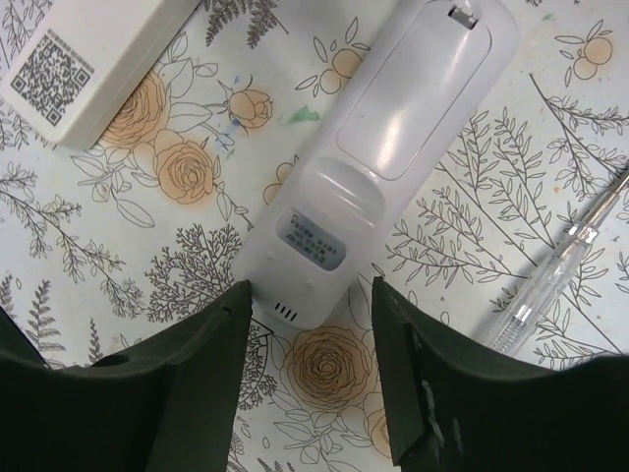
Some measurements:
| the point at 549,122 depth (from camera) | 15 cm |
| camera depth of the point at 411,29 | 14 cm |
| the point at 122,29–the point at 567,46 distance | 17 cm |
| the point at 370,27 depth | 15 cm |
